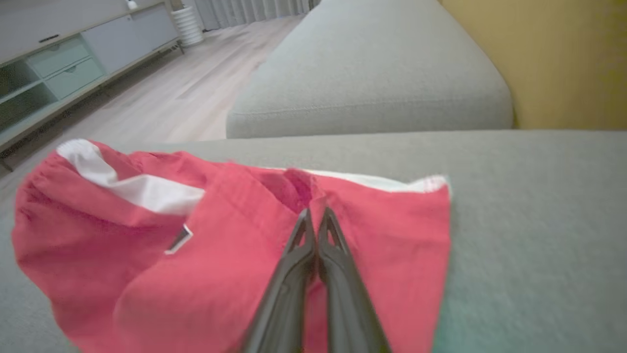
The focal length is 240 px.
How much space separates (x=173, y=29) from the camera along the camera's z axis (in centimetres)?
241.4

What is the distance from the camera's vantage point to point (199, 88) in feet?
5.53

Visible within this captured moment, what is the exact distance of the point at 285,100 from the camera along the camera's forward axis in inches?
18.25

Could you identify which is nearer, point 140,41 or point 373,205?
point 373,205

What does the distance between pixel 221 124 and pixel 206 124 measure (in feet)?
0.34

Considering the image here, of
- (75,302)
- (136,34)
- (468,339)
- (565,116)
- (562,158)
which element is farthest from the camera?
(136,34)

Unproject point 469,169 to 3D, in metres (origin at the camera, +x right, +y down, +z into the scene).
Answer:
(0.136, -0.023, 0.209)

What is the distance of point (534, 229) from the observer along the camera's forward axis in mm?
155

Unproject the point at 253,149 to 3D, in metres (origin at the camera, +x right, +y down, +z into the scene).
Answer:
(-0.077, -0.059, 0.307)

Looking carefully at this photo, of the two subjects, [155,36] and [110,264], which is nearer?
[110,264]

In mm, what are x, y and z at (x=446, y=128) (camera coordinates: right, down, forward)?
(223, -113, 401)

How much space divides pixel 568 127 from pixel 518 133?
0.610 ft

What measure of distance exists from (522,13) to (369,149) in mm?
421

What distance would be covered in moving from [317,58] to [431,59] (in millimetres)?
234

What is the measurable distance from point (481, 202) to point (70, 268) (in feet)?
0.95

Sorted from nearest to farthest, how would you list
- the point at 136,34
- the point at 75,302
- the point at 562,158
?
1. the point at 75,302
2. the point at 562,158
3. the point at 136,34

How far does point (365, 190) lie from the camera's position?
0.653 feet

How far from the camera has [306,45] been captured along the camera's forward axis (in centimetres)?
61.3

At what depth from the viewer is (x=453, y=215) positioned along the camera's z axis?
6.86 inches

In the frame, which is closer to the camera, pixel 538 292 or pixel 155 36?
pixel 538 292

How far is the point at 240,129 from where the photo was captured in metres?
0.49

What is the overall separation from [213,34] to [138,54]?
1388 mm

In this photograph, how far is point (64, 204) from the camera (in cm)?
15.1
